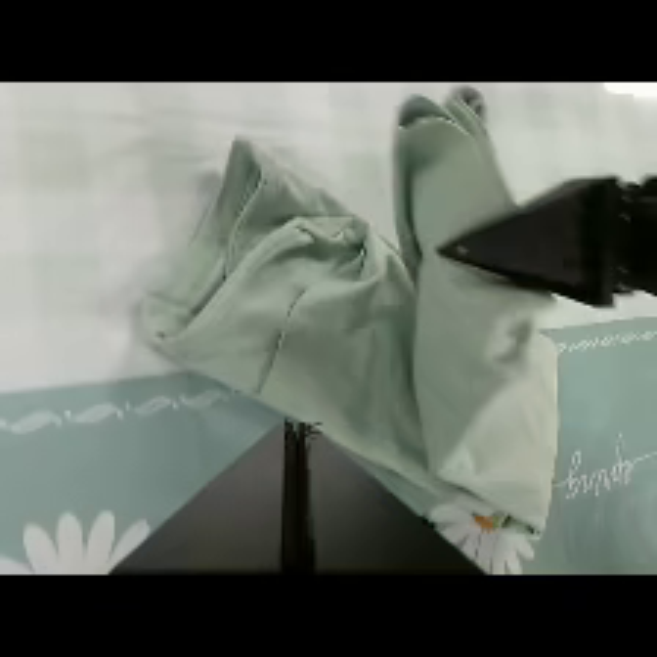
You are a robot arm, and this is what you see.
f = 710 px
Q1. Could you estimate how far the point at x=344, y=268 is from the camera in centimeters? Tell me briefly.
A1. About 48.3 centimeters.

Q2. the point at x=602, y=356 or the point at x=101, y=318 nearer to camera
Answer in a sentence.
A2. The nearer one is the point at x=101, y=318.

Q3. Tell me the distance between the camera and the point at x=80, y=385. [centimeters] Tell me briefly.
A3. About 40.0 centimeters from the camera.

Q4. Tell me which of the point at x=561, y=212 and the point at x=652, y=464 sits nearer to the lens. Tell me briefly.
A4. the point at x=561, y=212

